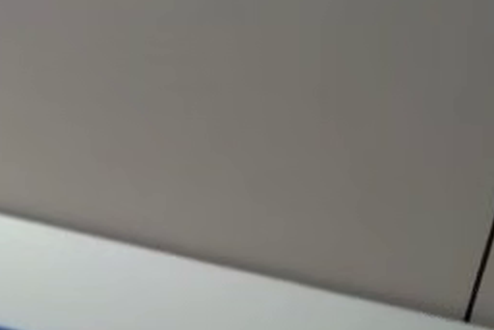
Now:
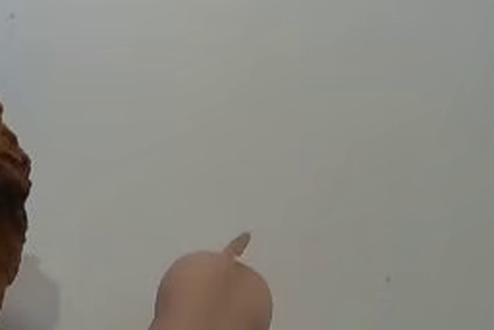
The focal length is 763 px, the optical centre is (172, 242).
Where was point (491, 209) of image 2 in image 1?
out of view
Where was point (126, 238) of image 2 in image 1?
out of view
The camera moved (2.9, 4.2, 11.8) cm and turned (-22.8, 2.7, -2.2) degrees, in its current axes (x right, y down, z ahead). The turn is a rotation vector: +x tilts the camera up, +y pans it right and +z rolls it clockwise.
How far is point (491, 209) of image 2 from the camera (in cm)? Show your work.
Same point in image 1: out of view, so can't triangulate
Depth ~ 28.0 cm
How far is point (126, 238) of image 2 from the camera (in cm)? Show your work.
Same point in image 1: out of view, so can't triangulate
Depth ~ 25.3 cm
